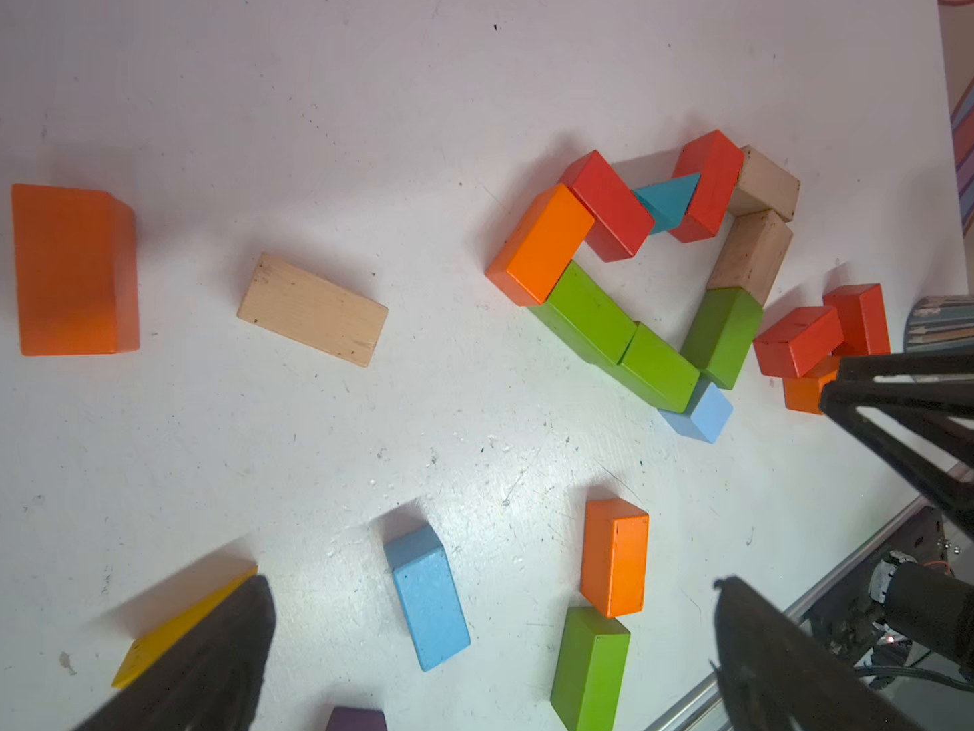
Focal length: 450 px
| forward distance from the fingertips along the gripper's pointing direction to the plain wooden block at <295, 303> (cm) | 12.5 |
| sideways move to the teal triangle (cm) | right by 11.0 |
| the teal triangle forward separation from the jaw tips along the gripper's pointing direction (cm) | 22.4 |
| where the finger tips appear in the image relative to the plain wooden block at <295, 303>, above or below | below |
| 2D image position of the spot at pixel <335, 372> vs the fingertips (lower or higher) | higher |
